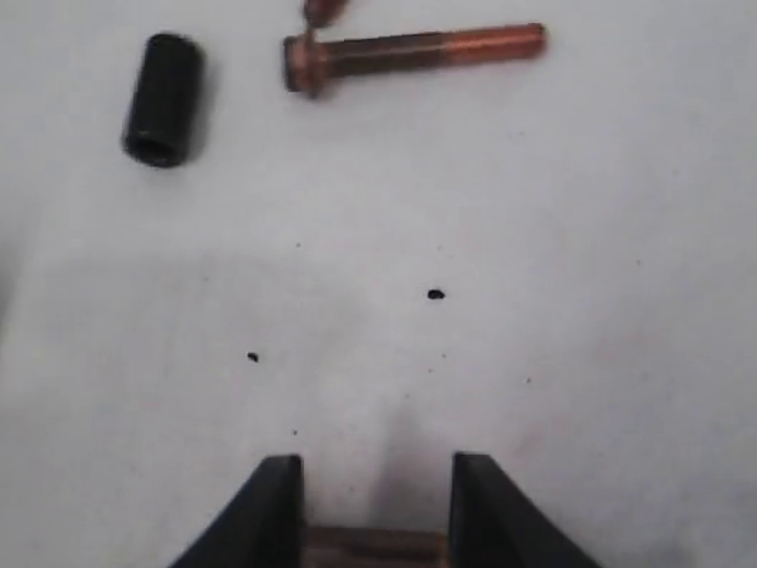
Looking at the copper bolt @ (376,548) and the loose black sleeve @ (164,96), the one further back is the loose black sleeve.
